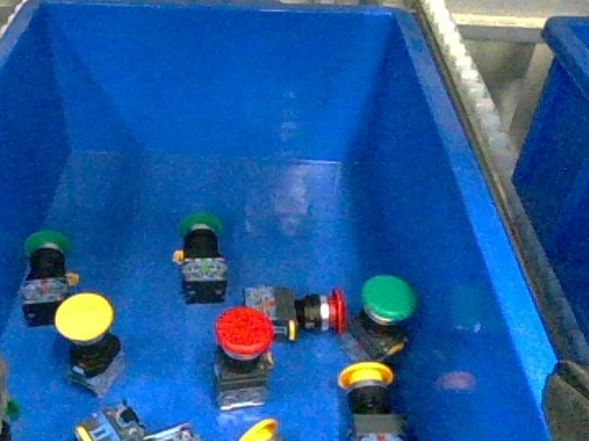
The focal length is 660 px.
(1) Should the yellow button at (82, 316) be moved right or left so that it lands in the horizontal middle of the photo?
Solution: Right
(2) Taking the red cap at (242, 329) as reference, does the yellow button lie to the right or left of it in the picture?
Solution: Left
